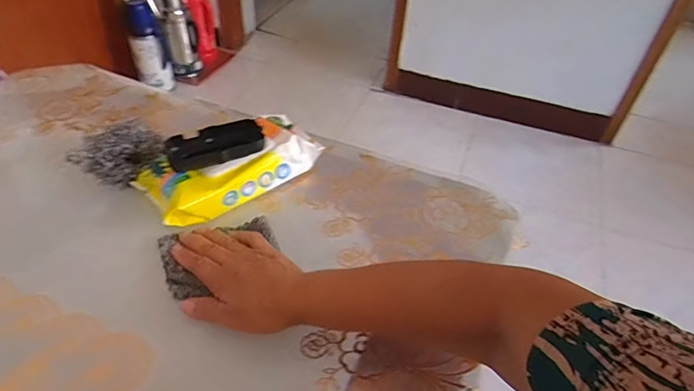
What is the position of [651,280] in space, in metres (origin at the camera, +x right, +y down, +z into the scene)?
(0.994, 0.276, 1.546)

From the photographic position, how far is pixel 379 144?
210.6 centimetres

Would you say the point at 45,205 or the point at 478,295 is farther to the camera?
the point at 45,205

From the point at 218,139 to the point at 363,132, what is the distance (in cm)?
160.7

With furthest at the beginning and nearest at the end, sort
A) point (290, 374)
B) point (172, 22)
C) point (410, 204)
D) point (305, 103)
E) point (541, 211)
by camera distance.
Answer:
point (305, 103)
point (172, 22)
point (541, 211)
point (410, 204)
point (290, 374)

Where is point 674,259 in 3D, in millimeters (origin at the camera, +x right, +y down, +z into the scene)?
(1049, 205, 1514)

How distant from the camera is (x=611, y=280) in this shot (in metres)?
1.58

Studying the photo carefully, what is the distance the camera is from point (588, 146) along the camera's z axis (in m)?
1.92

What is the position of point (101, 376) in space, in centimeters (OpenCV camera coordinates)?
(-21.5, 15.8, 41.3)

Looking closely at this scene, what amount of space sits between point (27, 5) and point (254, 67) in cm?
90.8

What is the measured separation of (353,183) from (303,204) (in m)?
0.07

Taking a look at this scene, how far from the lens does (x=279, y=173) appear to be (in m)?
0.58

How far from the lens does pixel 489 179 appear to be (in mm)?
1939

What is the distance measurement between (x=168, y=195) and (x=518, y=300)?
1.242ft

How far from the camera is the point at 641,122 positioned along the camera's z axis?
192.8cm

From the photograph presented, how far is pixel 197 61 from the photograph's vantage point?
6.748 ft

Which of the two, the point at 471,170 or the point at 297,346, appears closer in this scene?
the point at 297,346

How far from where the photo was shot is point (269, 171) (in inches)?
22.43

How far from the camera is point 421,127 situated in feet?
6.78

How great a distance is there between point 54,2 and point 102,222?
4.991ft

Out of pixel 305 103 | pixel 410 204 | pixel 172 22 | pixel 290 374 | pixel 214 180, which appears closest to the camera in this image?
pixel 290 374

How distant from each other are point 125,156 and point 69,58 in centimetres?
151.5

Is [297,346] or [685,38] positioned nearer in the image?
[297,346]
